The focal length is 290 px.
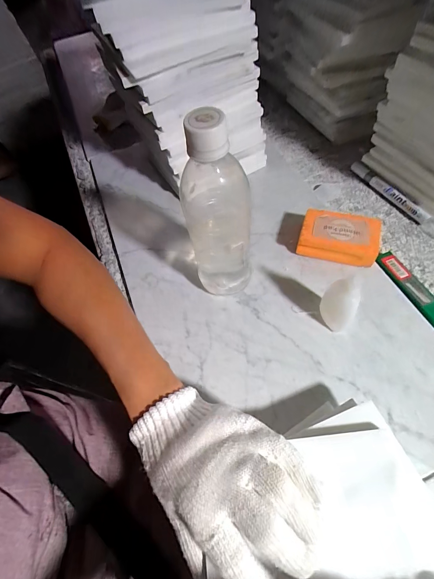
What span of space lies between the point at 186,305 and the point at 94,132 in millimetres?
451

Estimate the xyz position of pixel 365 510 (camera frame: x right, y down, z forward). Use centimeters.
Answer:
(10.7, 15.9, 21.2)

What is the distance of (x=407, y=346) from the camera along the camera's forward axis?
0.314 metres

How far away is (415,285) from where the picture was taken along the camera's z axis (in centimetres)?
34.7

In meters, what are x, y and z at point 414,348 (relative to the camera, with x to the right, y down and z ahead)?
(0.210, 0.063, 0.312)

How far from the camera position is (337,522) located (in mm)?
208

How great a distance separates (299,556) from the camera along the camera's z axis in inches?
7.25

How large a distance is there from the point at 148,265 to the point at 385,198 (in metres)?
0.352

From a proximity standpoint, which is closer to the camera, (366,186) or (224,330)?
(224,330)

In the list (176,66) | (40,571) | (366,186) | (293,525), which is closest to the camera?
(293,525)

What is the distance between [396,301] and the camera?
1.113 ft

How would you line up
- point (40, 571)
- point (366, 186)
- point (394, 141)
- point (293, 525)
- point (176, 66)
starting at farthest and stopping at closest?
point (366, 186), point (394, 141), point (176, 66), point (40, 571), point (293, 525)

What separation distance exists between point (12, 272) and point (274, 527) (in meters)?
0.288

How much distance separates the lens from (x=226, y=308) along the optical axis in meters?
0.356

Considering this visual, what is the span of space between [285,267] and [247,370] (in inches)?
5.58

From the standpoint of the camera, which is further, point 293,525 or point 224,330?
point 224,330

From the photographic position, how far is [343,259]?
1.186 ft

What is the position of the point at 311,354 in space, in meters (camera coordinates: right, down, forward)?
(0.103, 0.070, 0.320)

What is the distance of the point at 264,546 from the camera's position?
0.176 meters

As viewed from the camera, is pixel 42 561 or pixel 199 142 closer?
pixel 199 142

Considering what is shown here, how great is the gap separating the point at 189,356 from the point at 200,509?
0.517 feet

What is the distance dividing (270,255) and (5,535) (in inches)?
14.58

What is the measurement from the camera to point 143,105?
34.2 cm
